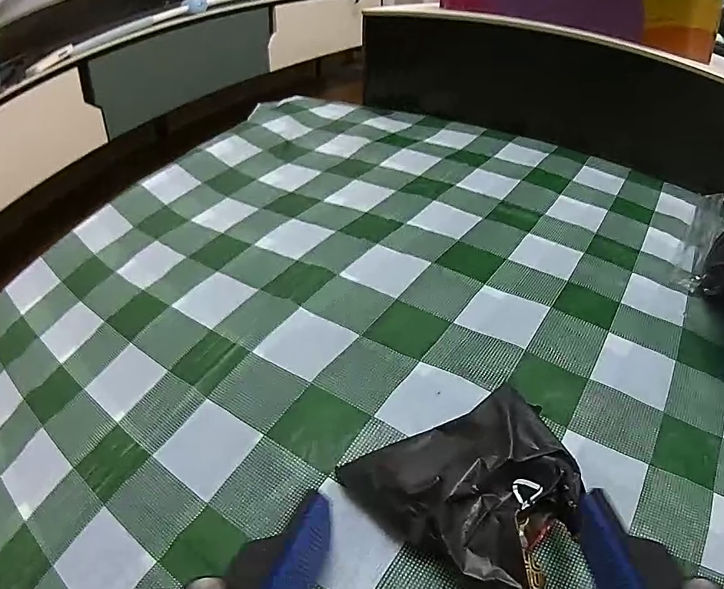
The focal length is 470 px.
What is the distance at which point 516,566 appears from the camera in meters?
0.099

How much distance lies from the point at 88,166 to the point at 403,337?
1.274 m

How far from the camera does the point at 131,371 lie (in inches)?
7.33

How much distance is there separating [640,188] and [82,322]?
0.357 metres

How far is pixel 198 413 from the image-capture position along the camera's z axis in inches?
6.54

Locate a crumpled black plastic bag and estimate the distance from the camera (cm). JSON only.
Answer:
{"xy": [473, 490], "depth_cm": 11.1}

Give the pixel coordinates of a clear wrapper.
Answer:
(703, 237)

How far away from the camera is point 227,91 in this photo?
4.978ft

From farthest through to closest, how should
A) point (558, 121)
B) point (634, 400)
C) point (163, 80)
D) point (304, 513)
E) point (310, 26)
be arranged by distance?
1. point (310, 26)
2. point (163, 80)
3. point (558, 121)
4. point (634, 400)
5. point (304, 513)

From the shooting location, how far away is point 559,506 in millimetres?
110

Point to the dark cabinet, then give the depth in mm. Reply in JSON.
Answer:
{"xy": [611, 98], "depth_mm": 300}

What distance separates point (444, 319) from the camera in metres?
0.195

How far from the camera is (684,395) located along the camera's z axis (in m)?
0.152

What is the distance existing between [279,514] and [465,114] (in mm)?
354

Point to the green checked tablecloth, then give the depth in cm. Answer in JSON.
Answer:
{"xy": [273, 306], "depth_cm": 20.9}

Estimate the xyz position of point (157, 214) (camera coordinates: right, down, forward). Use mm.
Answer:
(-134, -55, 284)

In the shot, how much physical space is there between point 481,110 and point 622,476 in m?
0.327

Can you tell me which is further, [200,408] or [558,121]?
[558,121]

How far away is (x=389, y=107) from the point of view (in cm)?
42.5

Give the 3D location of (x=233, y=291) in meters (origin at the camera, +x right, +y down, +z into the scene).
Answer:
(-0.062, -0.003, 0.221)

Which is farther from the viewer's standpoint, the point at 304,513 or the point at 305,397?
the point at 305,397
